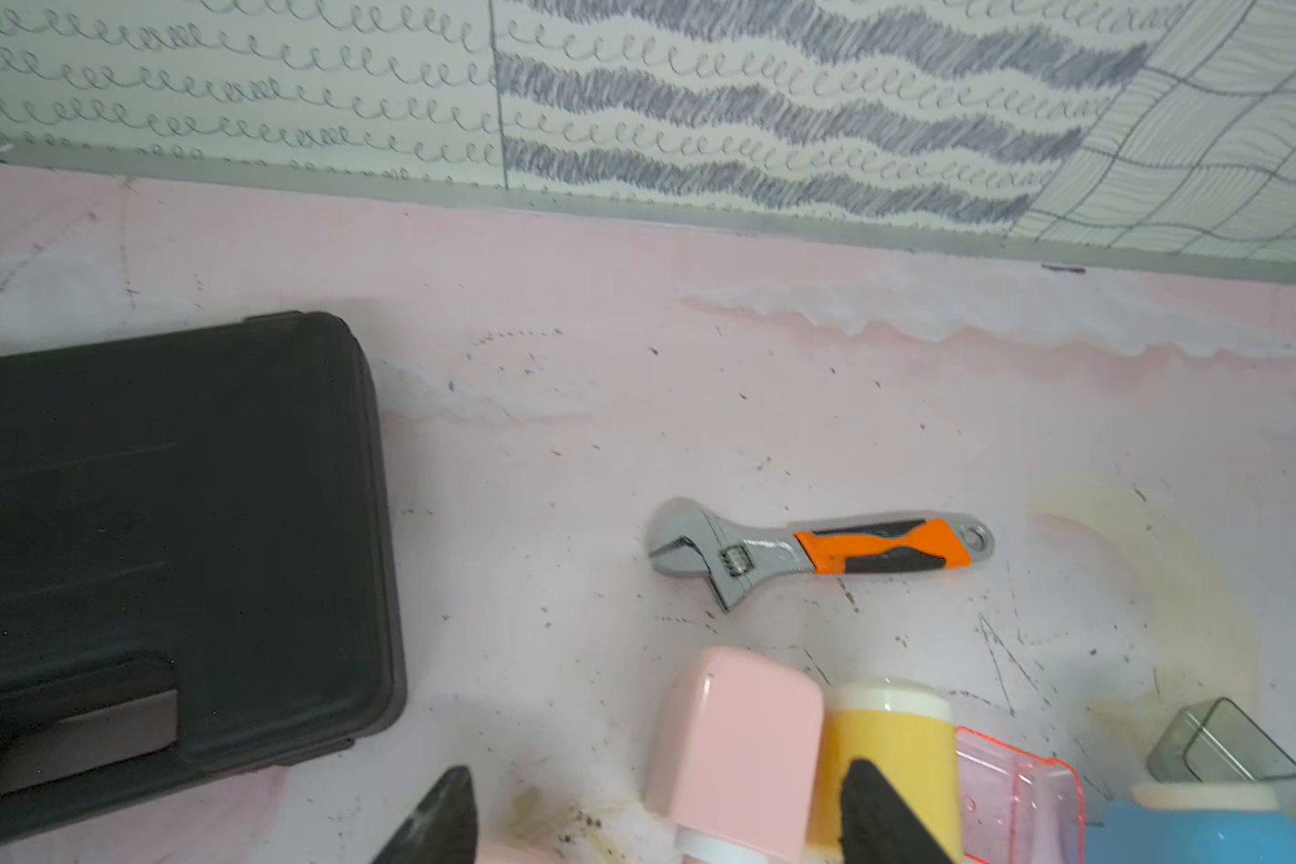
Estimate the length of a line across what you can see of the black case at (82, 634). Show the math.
Actual span ≈ 18.4 cm
Edge pixels: (43, 352), (107, 809)
Span in pixels = √((107 − 43)² + (809 − 352)²) = 461 px
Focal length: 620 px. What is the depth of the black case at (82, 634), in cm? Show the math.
Distance = focal length × actual span / span in pixels = 620 × 18.4 / 461 = 24.7 cm
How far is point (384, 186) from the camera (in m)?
0.444
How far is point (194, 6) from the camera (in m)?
0.356
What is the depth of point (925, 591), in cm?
35.3
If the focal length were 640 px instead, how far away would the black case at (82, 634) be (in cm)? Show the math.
Distance = focal length × actual span / span in pixels = 640 × 18.4 / 461 = 25.5 cm
